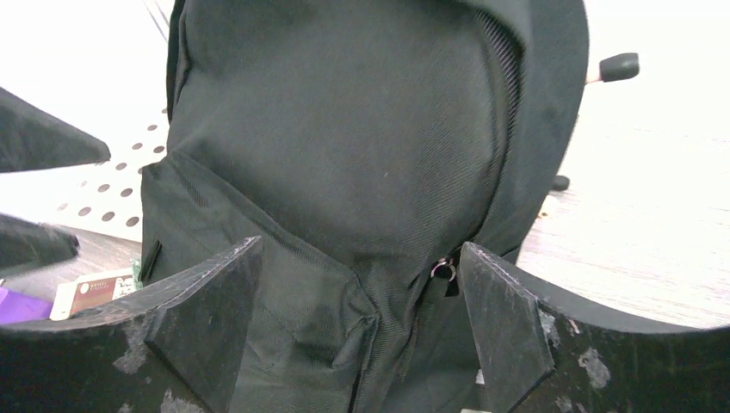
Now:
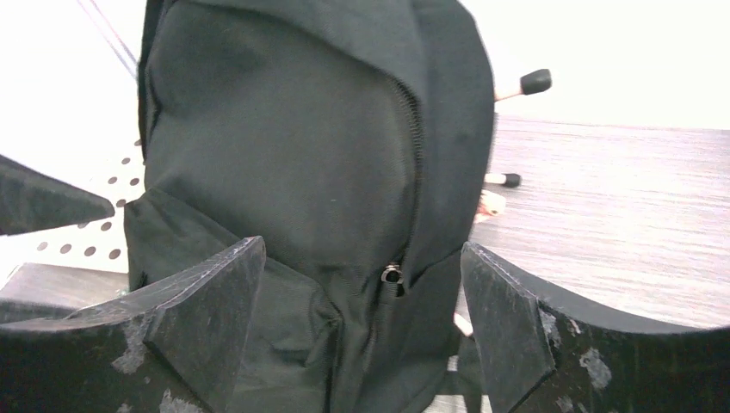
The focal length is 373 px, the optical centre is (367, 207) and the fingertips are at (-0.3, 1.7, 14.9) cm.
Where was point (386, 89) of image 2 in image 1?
[473, 38]
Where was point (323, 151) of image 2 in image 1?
[377, 115]
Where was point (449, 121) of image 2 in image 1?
[539, 91]
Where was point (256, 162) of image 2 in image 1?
[294, 126]
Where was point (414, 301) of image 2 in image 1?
[455, 303]
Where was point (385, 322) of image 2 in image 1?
[426, 324]
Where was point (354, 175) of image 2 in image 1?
[416, 145]
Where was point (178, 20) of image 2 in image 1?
out of view
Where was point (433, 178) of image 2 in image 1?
[518, 155]
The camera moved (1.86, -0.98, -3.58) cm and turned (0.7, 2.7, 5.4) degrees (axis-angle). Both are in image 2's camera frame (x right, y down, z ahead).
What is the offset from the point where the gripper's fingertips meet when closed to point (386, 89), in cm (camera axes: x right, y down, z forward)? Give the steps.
In image 1: (473, 38)
Lens distortion: small
Corrected for the turn = (473, 38) rotated by (-0.7, -2.7, -5.4) degrees = (438, 37)
Parallax in x = 438 - 386 = 52 px
Pixels from centre = 438 - 367 = 71 px
Depth = (focal length · move right - pixels from centre · move ahead) / parallax = (373 · 1.86 - 71 · (-3.58)) / 52 = (693.78 - (-254.18)) / 52 = 947.96 / 52 = 18.2 cm
Right of the camera = (x - centre x) · depth / focal length = (386 - 367) · 18.2 / 373 = 0.9 cm
Down from the camera = (y - centre y) · depth / focal length = (89 - 207) · 18.2 / 373 = -5.8 cm
From the fingertips = (right, down, depth) - fingertips = (0.9, -5.8, 18.2) - (-0.3, 1.7, 14.9) = (1.2, -7.5, 3.3) cm
Would the fingertips close on that exact spot? no
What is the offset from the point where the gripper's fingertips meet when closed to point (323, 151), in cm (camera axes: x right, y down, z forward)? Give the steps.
In image 1: (377, 115)
Lens distortion: small
Corrected for the turn = (377, 115) rotated by (-0.7, -2.7, -5.4) degrees = (351, 120)
Parallax in y = 120 - 151 = -31 px
Pixels from centre = 120 - 207 = -87 px
Depth = (focal length · move down - pixels from centre · move ahead) / parallax = (373 · (-0.98) - (-87) · (-3.58)) / (-31) = (-365.54 - 311.46) / (-31) = -677 / (-31) = 21.8 cm
Right of the camera = (x - centre x) · depth / focal length = (323 - 367) · 21.8 / 373 = -2.6 cm
Down from the camera = (y - centre y) · depth / focal length = (151 - 207) · 21.8 / 373 = -3.3 cm
From the fingertips = (right, down, depth) - fingertips = (-2.6, -3.3, 21.8) - (-0.3, 1.7, 14.9) = (-2.3, -5.0, 6.9) cm
Would the fingertips close on that exact spot? no
